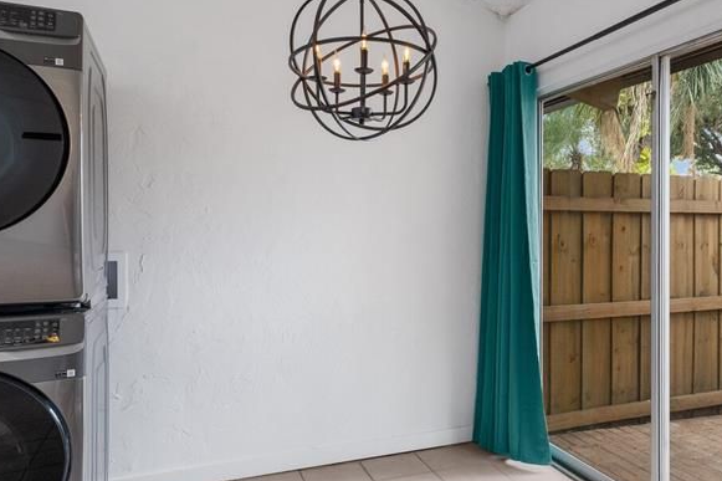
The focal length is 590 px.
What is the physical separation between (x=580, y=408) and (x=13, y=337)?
8.51 ft

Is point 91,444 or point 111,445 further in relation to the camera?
point 111,445

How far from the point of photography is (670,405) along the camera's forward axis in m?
2.43

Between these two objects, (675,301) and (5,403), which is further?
(675,301)

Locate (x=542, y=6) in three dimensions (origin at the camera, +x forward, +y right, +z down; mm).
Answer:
(3005, 965, -1238)

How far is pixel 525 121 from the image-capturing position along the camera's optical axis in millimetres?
2967

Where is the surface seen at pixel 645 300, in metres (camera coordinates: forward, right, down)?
(2.63, 1.32, 0.27)

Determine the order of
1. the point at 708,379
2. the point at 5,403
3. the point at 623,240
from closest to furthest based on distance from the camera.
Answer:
the point at 5,403 → the point at 708,379 → the point at 623,240

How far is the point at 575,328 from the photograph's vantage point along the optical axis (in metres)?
3.06

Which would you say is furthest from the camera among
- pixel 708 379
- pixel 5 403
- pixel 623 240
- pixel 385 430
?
pixel 385 430

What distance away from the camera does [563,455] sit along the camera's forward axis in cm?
310

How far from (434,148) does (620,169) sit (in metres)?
1.01

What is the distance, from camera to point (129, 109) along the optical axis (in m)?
2.77

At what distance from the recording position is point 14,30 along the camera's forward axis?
1849mm

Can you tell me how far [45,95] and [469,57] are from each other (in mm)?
2209

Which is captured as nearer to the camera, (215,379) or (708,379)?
(708,379)

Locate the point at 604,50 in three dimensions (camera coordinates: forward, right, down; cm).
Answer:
(261, 113, -88)

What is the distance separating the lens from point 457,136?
3304mm

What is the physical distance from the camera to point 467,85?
330 centimetres

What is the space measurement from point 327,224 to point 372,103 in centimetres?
71

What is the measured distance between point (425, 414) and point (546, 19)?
225cm

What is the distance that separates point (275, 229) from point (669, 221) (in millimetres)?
1829

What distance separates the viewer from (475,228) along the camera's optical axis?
337cm
